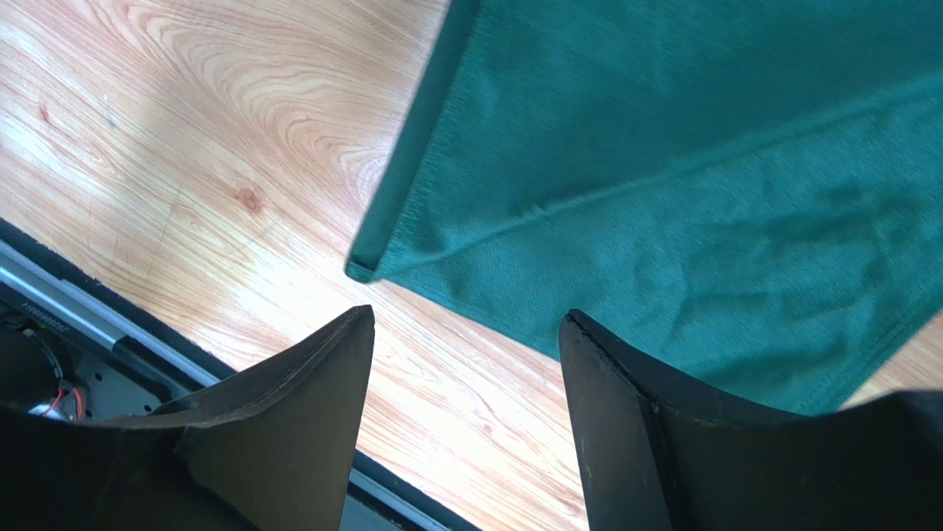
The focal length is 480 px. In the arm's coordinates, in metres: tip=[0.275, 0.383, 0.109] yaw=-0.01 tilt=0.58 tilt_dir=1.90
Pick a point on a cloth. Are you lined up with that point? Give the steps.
Cloth: at (666, 168)
Going straight down, the gripper lands at: (506, 238)
Error right in the image ≈ 0.071 m
Error up in the image ≈ 0.035 m
Image right, in the arm's axes = (cos(yaw), sin(yaw)) = (cos(-0.01), sin(-0.01)) = (1.000, -0.010)
Image up, in the arm's axes = (-sin(yaw), cos(yaw)) = (0.010, 1.000)
Move = error right · image right + error up · image up = 0.071 · (1.000, -0.010) + 0.035 · (0.010, 1.000) = (0.071, 0.034) m
New position = tip + move = (0.275, 0.383) + (0.071, 0.034) = (0.346, 0.417) m
Length of the move = √(0.071² + 0.034²) = 0.079 m
Lined up (within 0.02 m)? 0.079 ≥ 0.02, so no
